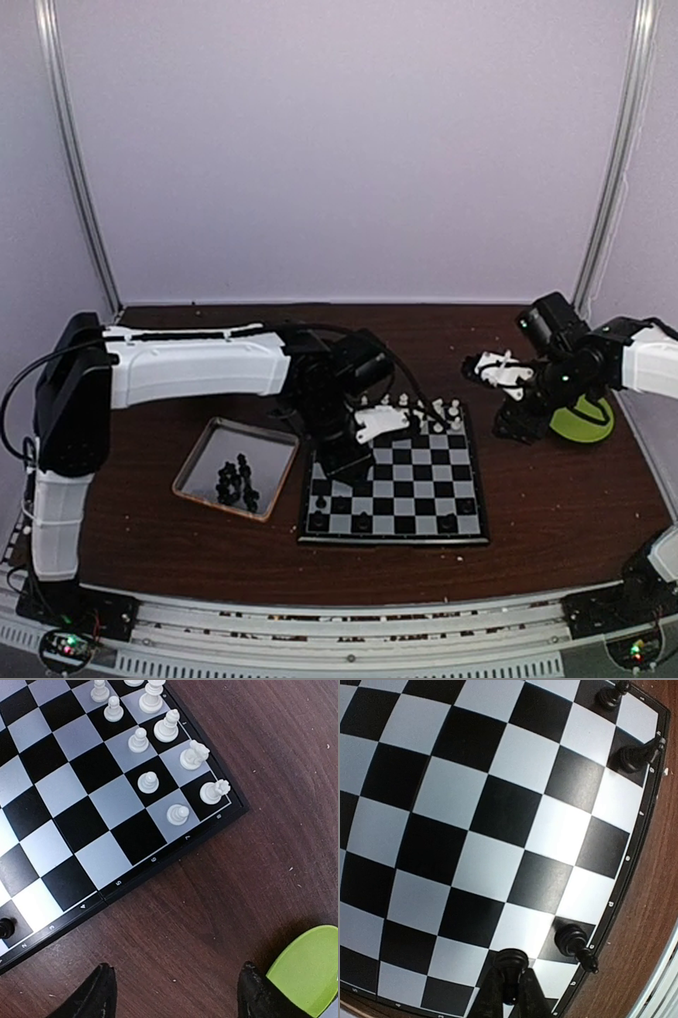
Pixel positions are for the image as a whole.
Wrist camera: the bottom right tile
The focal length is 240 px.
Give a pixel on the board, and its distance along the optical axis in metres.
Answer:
(452, 792), 0.118 metres

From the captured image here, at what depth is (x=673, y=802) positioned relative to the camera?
161 millimetres

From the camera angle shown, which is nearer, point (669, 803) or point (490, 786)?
point (490, 786)

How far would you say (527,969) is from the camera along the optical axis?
87mm

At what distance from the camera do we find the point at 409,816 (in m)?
0.12

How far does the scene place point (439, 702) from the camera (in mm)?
111

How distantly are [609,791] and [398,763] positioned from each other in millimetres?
121

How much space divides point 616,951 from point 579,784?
13.5 centimetres

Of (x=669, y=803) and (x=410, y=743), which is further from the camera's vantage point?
(x=669, y=803)

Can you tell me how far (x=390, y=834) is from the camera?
0.380 ft

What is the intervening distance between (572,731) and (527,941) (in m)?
0.13

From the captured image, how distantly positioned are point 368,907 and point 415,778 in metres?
0.08

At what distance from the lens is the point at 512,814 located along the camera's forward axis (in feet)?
0.41

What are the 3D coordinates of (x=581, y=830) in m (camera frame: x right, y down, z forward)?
(0.042, -0.010, 0.132)

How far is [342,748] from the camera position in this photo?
0.10 metres

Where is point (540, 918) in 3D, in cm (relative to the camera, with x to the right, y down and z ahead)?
(1.8, 4.1, 13.5)

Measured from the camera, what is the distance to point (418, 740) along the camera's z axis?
0.367ft
